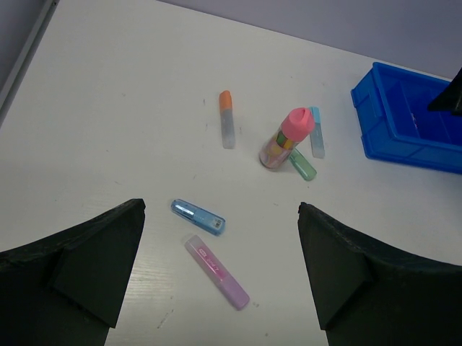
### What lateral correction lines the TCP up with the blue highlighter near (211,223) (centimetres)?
2.4 cm to the left

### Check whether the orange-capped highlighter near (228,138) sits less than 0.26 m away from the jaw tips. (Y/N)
N

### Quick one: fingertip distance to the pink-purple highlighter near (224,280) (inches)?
approx. 10.6 in

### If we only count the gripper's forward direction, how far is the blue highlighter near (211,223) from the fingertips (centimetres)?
approx. 13.0 cm

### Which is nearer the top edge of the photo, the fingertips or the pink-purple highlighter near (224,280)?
the fingertips

